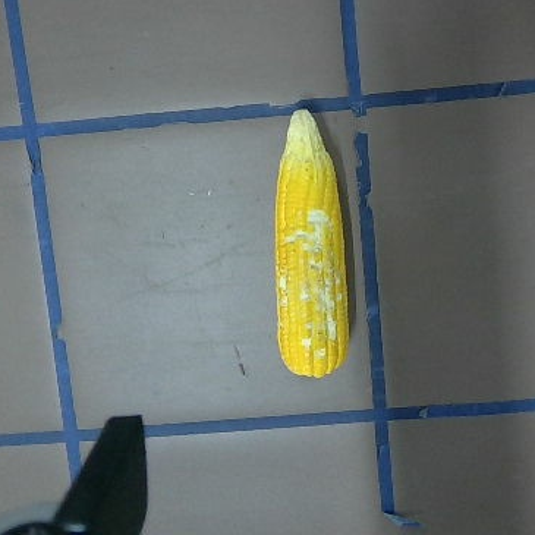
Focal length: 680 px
Seen from the gripper's frame, the fingertips reach the corn by moving 0 inches to the left, 0 inches up and 11 inches forward.
